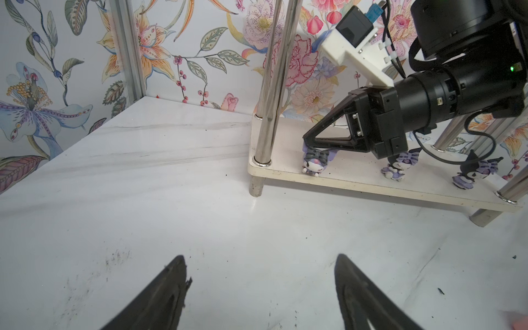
fingertips—the corner figurine seen at [314, 165] distance? A rough figure will do. Reply in plain English. Distance from the fingertips to the corner figurine seen at [314, 165]: 201 millimetres.
